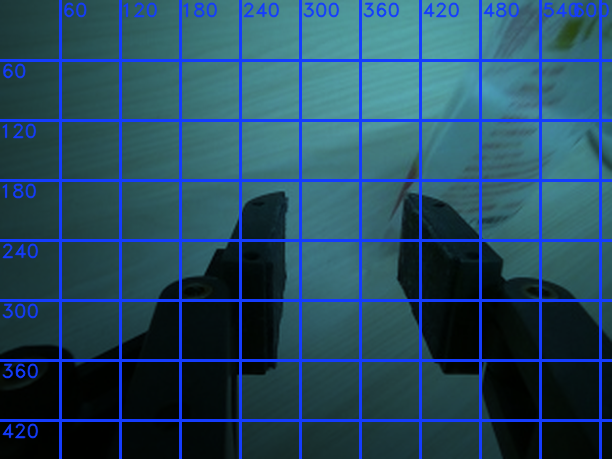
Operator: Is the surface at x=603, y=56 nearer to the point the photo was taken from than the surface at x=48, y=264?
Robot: yes
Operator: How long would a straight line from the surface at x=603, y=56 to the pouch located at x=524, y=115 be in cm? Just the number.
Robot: 3.2
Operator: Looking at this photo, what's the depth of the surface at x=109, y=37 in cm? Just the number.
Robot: 27.2
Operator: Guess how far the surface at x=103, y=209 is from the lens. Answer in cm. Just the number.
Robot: 19.4
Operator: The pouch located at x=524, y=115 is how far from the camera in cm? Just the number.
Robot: 13.4
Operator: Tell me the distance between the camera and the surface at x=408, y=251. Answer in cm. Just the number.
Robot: 10.7
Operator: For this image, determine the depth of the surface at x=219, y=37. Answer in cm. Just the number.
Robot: 29.6
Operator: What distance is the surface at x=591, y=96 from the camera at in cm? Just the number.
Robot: 14.7
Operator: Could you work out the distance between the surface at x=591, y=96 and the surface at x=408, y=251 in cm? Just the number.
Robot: 10.3
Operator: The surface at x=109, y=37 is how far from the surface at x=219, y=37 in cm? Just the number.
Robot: 7.1
